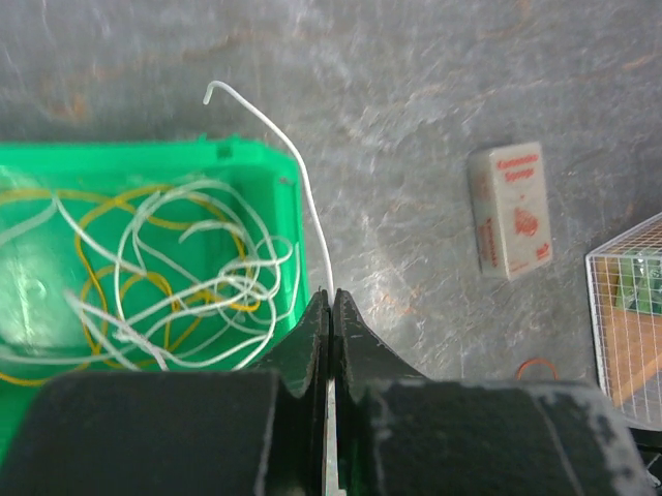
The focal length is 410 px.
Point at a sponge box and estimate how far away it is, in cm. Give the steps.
Location: (507, 175)
Endpoints: (503, 147), (519, 275)
Span in the image = √((519 - 503)² + (275 - 147)²) = 129 px
True span ≈ 11.0 cm
Distance from the camera = focal length · true span / span in the image = 410 · 11.0 / 129 = 35.0 cm
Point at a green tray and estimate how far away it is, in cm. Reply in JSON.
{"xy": [39, 262], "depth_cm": 20.2}
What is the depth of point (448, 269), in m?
0.346
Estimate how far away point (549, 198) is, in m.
0.411
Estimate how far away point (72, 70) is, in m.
0.208
